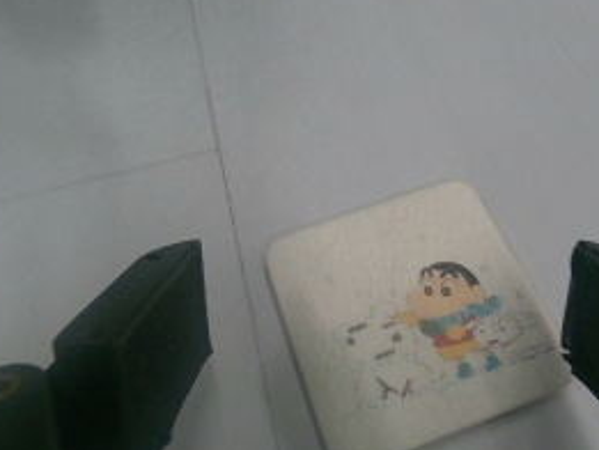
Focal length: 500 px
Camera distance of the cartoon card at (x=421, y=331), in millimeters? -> Roughly 113 millimeters from the viewpoint.
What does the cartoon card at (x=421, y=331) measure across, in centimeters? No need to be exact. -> Around 6 centimeters across.
